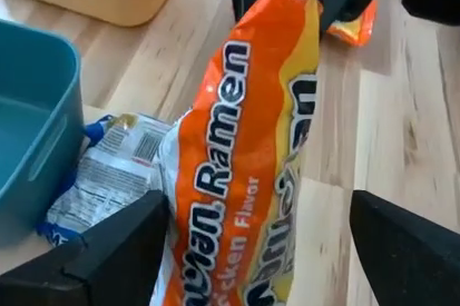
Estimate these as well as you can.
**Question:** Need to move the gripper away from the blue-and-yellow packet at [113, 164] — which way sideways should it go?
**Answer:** right

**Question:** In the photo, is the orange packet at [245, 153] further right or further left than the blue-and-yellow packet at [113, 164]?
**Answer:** right

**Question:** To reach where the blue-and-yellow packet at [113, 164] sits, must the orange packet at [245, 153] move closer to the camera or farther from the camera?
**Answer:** farther

